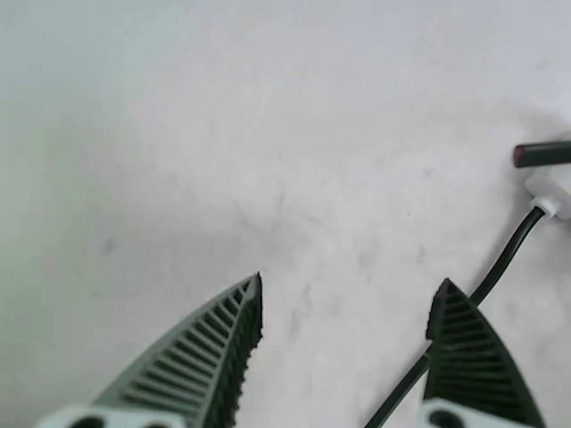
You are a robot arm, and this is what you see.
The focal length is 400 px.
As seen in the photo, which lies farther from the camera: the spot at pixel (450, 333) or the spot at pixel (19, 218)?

the spot at pixel (19, 218)

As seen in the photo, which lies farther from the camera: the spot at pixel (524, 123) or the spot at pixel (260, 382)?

the spot at pixel (524, 123)

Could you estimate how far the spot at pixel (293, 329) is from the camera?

19.5 centimetres

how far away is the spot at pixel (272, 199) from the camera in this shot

21.5 centimetres

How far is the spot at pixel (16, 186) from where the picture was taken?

21.9 centimetres

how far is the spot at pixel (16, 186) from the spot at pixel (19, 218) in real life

1.9 centimetres

